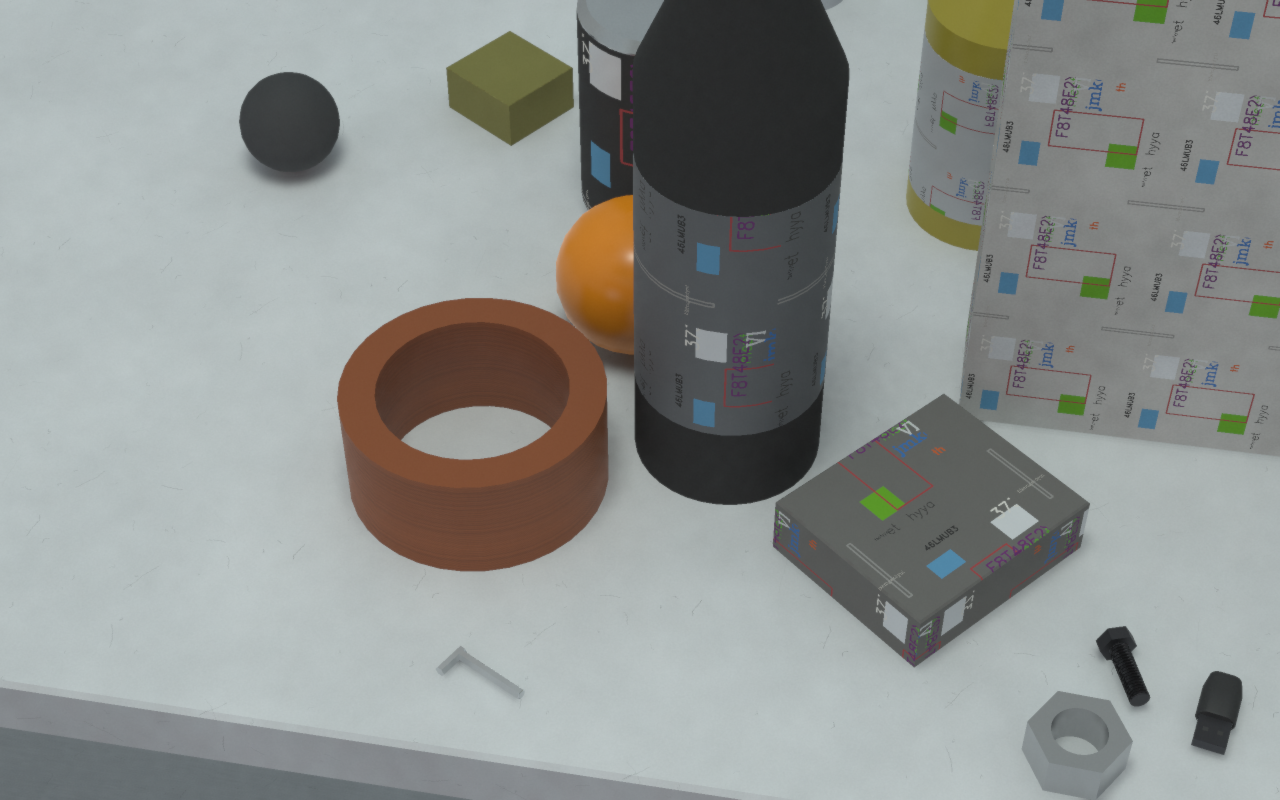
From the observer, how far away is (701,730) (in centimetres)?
77.4

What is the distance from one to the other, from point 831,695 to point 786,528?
0.230 ft

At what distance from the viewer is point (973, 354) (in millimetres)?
858

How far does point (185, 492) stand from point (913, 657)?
29.8 cm

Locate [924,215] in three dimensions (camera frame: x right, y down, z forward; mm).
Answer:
(129, -83, 965)

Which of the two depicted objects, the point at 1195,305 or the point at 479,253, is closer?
the point at 1195,305

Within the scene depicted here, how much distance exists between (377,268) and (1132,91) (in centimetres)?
35.5

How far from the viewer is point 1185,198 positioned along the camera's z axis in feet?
2.577

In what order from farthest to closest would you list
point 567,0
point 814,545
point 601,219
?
point 567,0 > point 601,219 > point 814,545

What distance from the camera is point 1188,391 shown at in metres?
0.852

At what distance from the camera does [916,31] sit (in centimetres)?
107.9

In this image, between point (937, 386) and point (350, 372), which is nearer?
point (350, 372)

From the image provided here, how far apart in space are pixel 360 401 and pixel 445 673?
0.368 ft

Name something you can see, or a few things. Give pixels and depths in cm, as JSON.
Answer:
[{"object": "box", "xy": [929, 527], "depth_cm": 80.6}]

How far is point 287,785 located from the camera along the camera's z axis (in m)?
1.639

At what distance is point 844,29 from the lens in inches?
42.53

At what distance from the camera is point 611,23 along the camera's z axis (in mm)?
896

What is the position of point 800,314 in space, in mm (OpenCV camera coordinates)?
(59, -32, 789)
